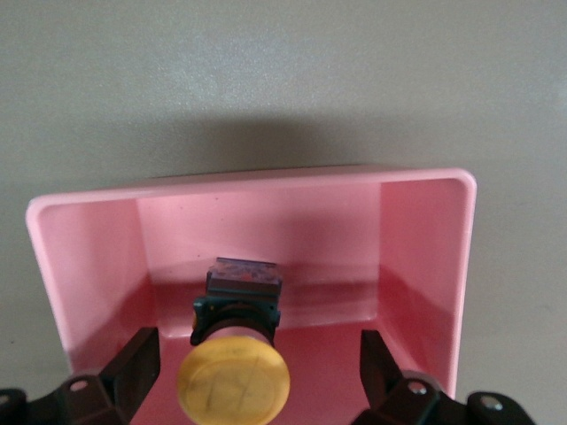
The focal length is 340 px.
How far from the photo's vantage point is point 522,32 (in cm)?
17.1

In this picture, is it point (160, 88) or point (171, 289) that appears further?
point (171, 289)

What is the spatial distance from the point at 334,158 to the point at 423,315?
87 mm

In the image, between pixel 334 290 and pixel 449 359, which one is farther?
pixel 334 290

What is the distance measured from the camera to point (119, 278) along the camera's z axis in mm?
151

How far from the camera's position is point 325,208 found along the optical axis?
18.4 cm

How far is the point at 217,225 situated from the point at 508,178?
0.16m

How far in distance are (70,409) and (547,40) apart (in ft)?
0.83

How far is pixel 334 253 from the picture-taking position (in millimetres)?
192

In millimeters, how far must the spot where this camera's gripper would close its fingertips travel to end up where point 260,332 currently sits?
43

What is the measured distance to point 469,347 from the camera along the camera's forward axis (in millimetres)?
219

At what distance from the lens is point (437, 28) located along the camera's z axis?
167 millimetres

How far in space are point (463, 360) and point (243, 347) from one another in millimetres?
177

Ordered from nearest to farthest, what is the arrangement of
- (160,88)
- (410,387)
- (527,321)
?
1. (410,387)
2. (160,88)
3. (527,321)

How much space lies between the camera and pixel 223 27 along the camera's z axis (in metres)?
0.16

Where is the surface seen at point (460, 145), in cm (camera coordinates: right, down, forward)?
(9.4, -3.7, 18.3)

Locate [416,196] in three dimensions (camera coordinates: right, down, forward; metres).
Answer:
(0.057, -0.008, 0.148)

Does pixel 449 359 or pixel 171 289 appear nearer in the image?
pixel 449 359

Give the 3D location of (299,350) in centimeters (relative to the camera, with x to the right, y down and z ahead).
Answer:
(0.8, 7.5, 18.9)

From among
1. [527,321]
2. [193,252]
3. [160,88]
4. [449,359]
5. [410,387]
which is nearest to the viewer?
[410,387]

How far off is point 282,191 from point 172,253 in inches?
2.65

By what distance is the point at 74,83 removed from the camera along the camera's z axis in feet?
0.53

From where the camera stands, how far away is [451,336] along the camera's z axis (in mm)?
132

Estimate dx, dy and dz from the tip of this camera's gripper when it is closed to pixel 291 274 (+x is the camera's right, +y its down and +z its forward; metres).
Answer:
(0.014, -0.026, 0.030)

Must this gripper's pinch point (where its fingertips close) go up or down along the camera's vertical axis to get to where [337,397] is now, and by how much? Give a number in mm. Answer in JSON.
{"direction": "down", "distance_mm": 28}

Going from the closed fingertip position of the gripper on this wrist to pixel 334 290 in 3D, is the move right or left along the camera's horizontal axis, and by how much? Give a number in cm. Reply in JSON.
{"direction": "right", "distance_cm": 3.9}

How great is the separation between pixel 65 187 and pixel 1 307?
0.259 feet
